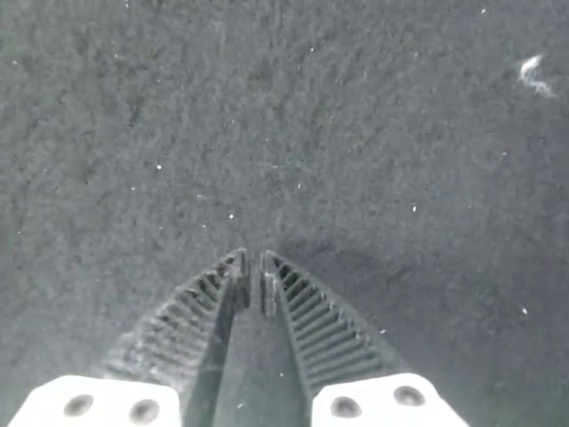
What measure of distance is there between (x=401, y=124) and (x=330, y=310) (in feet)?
0.23

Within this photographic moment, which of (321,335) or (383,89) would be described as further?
(383,89)

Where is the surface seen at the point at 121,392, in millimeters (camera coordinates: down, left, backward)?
(34, 29, -74)

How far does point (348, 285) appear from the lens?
0.443ft

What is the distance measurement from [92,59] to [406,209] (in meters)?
0.12

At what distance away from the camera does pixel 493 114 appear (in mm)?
135

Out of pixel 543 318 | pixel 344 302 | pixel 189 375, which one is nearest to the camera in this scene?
pixel 189 375

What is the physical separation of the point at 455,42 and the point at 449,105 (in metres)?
0.02

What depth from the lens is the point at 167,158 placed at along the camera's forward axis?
142 mm

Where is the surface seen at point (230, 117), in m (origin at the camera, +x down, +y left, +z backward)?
(-0.031, 0.017, -0.141)

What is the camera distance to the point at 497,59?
136 millimetres

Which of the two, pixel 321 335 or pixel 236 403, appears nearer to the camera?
pixel 321 335

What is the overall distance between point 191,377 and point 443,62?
124mm

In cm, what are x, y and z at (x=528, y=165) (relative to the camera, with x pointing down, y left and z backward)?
(-1.4, -8.2, -13.3)

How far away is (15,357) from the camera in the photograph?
141 millimetres

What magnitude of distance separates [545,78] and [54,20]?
173mm

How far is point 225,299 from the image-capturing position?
0.11 meters

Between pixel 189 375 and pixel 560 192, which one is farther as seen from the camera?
pixel 560 192

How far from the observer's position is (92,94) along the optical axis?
145 millimetres

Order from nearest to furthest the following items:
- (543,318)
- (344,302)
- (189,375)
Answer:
(189,375)
(344,302)
(543,318)

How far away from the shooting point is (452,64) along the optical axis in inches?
5.38

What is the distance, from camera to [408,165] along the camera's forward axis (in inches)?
5.35
